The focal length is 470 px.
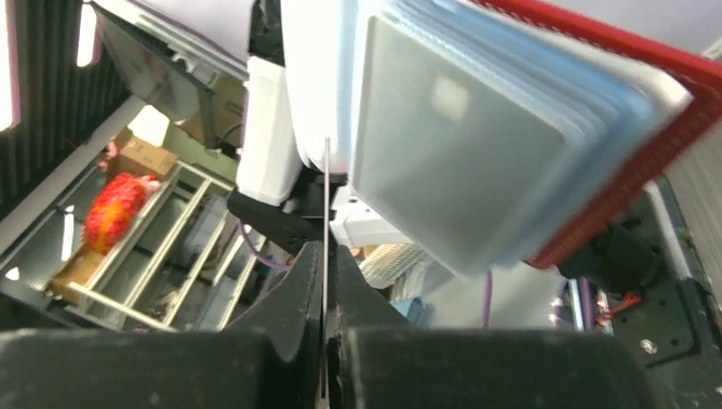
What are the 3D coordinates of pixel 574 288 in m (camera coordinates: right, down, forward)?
(0.239, 0.094, 0.541)

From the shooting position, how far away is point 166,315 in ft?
11.981

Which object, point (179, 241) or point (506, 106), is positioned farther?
point (179, 241)

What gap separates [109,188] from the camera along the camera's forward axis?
12.445 feet

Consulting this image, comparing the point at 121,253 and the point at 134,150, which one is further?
the point at 134,150

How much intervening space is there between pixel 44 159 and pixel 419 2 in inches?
183.02

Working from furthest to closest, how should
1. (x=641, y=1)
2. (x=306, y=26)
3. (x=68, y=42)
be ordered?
1. (x=68, y=42)
2. (x=641, y=1)
3. (x=306, y=26)

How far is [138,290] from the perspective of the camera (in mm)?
3668

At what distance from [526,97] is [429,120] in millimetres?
31

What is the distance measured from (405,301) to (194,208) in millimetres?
3709

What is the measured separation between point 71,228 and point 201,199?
113.3 cm

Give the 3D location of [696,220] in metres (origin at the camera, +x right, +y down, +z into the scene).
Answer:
(0.316, 0.015, 0.456)

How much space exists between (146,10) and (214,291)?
3528 mm

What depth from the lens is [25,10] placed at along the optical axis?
2.783 m

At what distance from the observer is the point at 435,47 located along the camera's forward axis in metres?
0.106

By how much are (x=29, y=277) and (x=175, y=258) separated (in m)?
1.136

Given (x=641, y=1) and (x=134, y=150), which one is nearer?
(x=641, y=1)

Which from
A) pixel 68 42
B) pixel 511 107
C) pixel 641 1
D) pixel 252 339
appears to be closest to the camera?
pixel 252 339

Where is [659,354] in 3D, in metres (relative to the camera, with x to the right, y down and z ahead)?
(0.254, 0.128, 0.414)

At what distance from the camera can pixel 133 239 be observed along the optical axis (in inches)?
150.46

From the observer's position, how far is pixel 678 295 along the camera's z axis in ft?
1.390

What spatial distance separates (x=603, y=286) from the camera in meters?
0.466

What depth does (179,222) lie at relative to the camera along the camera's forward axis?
13.289 ft
